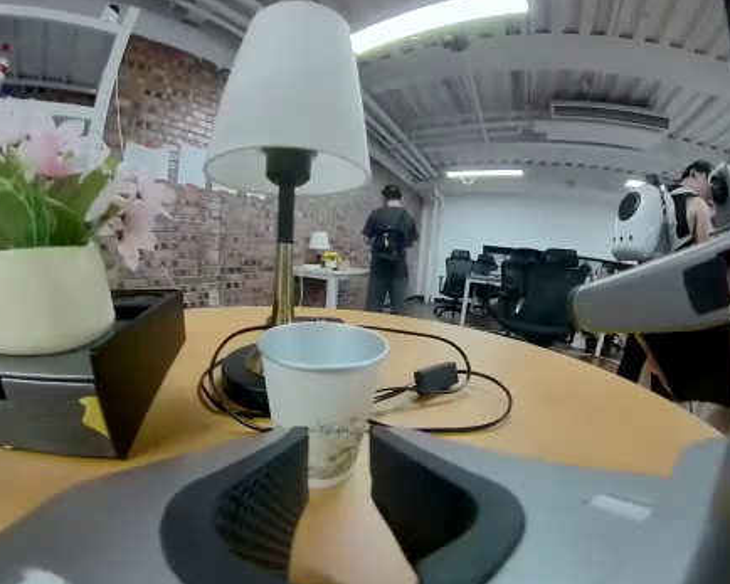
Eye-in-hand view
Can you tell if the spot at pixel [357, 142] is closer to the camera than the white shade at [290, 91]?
No

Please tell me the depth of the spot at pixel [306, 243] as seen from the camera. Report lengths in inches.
About 100.8 inches

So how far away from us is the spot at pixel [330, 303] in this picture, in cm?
About 214.8 centimeters

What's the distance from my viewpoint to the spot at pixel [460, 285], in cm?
About 442.1 centimeters

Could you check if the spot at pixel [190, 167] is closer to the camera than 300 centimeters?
Yes

